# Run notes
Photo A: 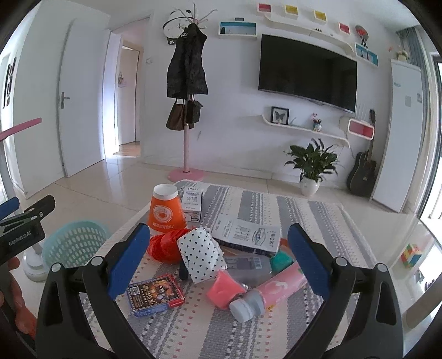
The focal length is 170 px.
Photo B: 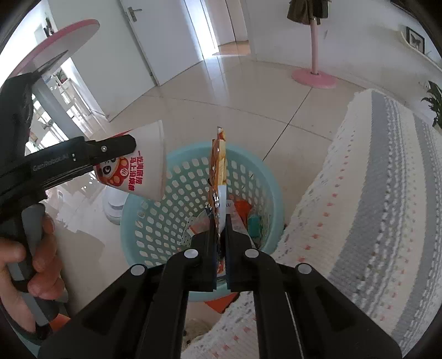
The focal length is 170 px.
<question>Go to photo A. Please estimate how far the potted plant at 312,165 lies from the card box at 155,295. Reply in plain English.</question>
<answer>About 1470 millimeters, straight-line.</answer>
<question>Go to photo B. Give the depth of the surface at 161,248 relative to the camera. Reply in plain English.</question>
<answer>Maybe 314 millimeters.</answer>
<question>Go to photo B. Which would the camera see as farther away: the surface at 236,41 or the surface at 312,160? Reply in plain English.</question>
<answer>I think the surface at 236,41.</answer>
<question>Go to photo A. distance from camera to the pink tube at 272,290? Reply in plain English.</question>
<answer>The depth is 214 millimeters.</answer>
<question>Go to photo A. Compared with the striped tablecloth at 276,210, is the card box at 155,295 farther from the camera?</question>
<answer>no</answer>
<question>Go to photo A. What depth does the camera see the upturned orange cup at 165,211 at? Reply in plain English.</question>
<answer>I'd say 337 millimeters.</answer>
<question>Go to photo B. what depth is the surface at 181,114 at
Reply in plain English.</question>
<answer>Close to 1066 millimeters.</answer>
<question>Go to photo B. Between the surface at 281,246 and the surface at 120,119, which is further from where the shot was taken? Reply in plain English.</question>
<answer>The surface at 120,119, by depth.</answer>
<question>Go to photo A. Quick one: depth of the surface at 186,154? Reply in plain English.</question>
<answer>The depth is 1625 millimeters.</answer>
